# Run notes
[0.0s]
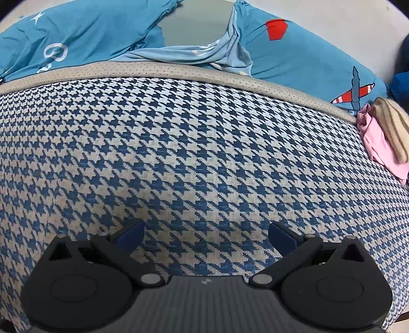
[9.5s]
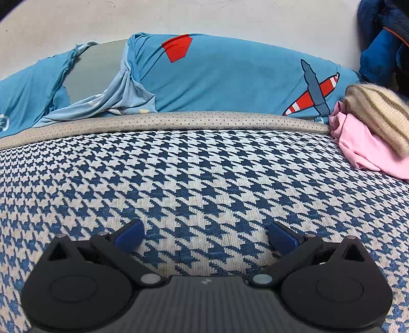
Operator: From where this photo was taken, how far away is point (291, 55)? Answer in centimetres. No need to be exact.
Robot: 31 cm
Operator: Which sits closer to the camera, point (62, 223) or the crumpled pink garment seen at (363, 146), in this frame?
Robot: Point (62, 223)
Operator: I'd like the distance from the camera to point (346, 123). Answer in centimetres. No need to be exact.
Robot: 28 cm
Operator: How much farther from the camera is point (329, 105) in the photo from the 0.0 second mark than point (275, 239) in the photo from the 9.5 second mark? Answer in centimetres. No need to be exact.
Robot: 25 cm
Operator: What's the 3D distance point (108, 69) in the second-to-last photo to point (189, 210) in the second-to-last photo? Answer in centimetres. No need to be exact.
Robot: 31 cm
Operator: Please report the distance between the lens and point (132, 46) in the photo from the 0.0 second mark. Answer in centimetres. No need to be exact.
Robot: 29 cm
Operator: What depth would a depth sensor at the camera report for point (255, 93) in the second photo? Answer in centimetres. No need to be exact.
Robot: 33 cm
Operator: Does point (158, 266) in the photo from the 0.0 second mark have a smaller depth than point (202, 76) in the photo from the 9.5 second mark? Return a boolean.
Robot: True
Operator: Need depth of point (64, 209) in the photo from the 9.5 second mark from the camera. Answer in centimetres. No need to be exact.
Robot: 15 cm
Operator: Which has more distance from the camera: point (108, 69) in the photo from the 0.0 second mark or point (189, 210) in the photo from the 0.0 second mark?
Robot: Point (108, 69) in the photo from the 0.0 second mark
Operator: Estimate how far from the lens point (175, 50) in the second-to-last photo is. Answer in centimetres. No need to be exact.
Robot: 30 cm
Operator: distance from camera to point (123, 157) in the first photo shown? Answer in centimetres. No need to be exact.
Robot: 21 cm
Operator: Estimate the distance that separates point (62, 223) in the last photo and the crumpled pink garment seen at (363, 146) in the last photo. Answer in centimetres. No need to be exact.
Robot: 43 cm
